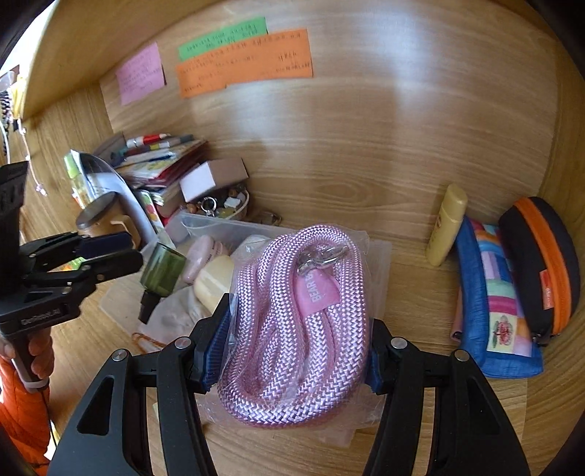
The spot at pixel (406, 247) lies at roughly 29 centimetres from the camera.
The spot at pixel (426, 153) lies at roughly 21 centimetres from the camera.
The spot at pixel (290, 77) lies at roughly 21 centimetres from the camera.
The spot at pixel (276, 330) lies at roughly 10 centimetres from the camera.
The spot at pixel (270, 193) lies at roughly 34 centimetres from the camera.
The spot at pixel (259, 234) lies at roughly 23 centimetres from the camera.
